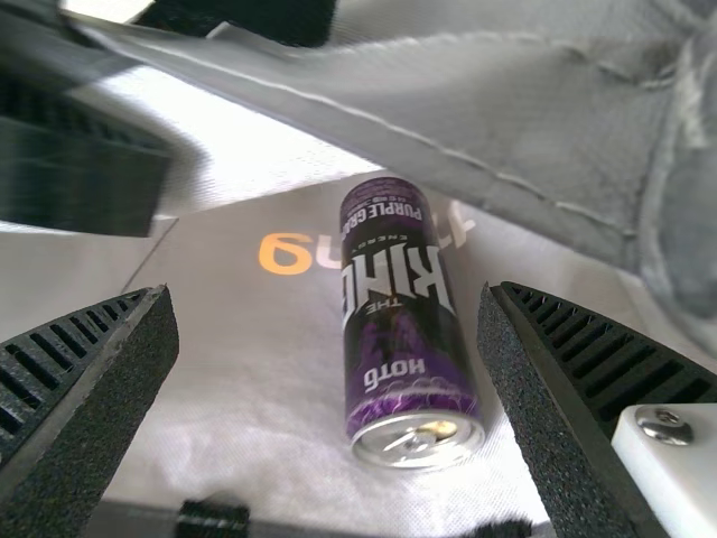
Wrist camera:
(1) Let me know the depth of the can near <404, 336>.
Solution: 202 mm.
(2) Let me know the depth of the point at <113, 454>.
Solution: 83 mm.
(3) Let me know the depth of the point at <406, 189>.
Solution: 272 mm.
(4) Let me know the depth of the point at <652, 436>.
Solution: 59 mm.
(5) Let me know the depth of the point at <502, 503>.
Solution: 179 mm.
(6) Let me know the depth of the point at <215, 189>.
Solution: 116 mm.
